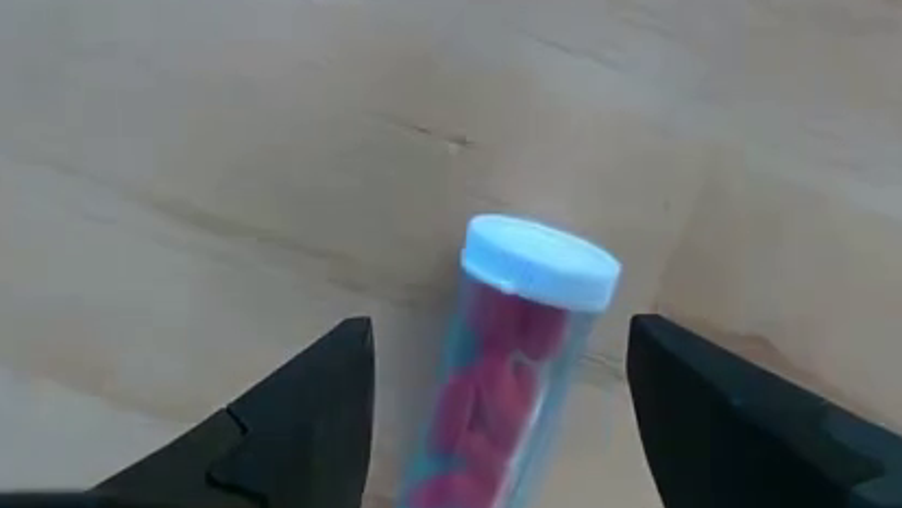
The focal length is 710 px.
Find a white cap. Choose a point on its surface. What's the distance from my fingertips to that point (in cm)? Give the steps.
Where the fingertips would meet: at (514, 344), depth ~ 10.9 cm
White cap: at (541, 264), depth ~ 11.7 cm
Forward = object depth - fingertip depth = 11.7 - 10.9 = 0.8 cm
Right of the fingertips ~ 0.5 cm
Down from the fingertips ~ -1.2 cm
Straight-line distance = sqrt(forward**2 + right**2 + down**2) = sqrt(0.8**2 + 0.5**2 + (-1.2)**2) = 1.5 cm
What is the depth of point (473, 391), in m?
0.124
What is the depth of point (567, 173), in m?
0.131
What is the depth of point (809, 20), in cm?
12.5
